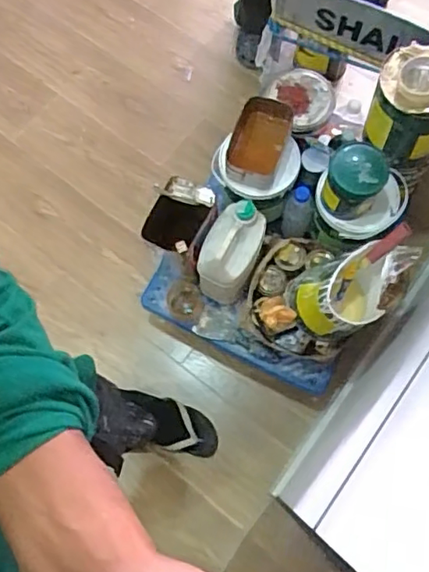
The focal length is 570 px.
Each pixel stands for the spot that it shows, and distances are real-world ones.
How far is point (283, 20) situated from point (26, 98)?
870mm

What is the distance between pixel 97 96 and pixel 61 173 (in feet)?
0.861

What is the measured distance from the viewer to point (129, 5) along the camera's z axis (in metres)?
1.712

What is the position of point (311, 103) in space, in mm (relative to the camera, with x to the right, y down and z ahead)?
(215, -404, 1232)

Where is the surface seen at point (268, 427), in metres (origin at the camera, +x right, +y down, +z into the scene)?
(0.132, 0.340, 1.393)

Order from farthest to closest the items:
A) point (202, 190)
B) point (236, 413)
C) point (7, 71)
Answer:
point (7, 71) > point (236, 413) > point (202, 190)

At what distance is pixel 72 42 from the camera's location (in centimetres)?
170.5

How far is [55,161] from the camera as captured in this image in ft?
5.206

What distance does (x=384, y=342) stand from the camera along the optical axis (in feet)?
4.200

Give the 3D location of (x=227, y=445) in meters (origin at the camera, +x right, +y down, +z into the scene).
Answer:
(0.031, 0.374, 1.359)

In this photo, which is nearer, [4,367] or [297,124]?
[4,367]

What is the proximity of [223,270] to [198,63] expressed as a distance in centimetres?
83.0

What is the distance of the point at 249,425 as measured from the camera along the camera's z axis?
4.565 ft

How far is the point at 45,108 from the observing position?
1656 millimetres

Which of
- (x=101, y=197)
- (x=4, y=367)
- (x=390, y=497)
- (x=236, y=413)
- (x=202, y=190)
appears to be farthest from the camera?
(x=101, y=197)

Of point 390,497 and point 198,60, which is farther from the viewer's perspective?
point 198,60

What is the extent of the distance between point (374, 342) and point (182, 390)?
469 millimetres

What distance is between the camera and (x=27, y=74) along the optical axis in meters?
1.706

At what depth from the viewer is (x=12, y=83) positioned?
1.715 metres

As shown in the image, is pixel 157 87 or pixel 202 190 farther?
pixel 157 87

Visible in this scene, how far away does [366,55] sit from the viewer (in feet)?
3.717

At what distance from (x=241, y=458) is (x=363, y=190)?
0.702m

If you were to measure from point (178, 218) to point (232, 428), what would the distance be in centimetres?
55.0
